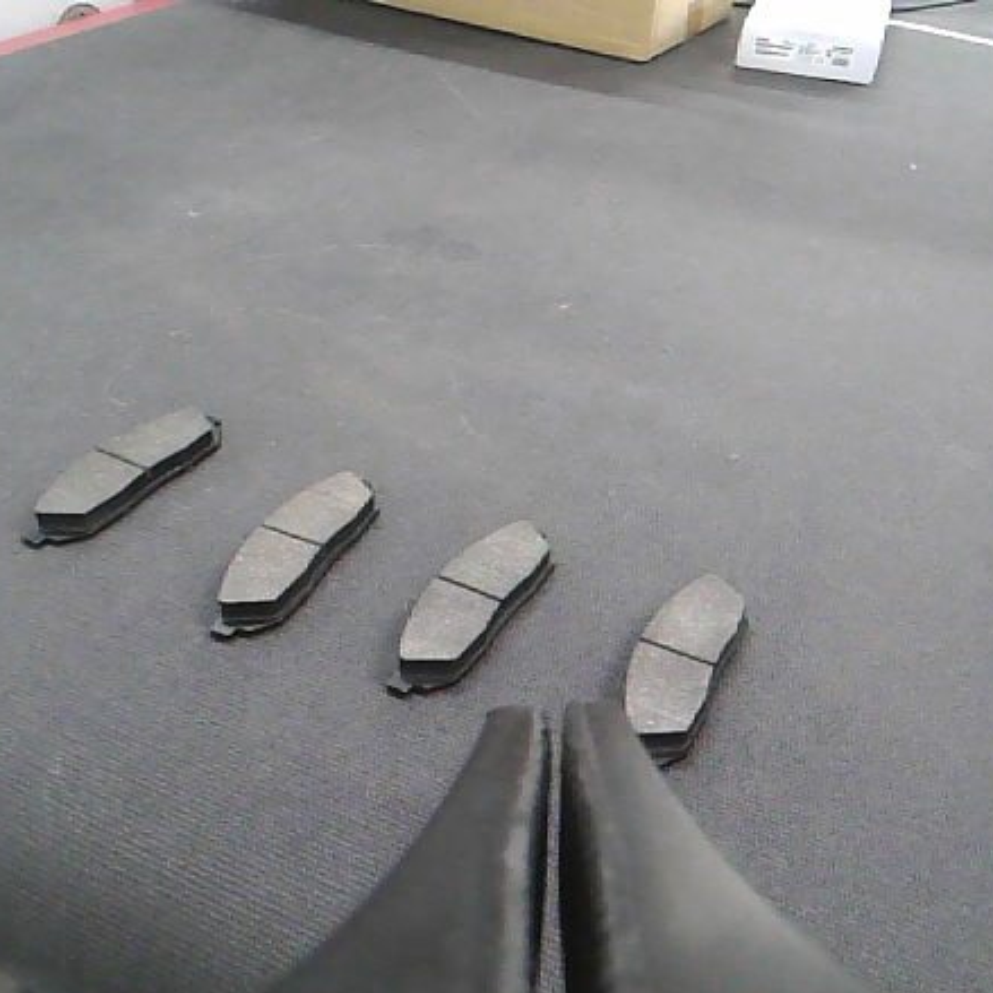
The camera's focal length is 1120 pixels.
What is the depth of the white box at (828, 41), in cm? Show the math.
Physical span ≈ 14.1 cm
Edge pixels: (740, 41), (883, 41)
Span in the image = 883 - 740 = 143 px
Depth = focal length * physical span / span in the image = 1120 * 14.1 / 143 = 110.4 cm
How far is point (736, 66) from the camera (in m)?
1.165
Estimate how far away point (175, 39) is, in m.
1.111
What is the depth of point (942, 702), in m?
0.456
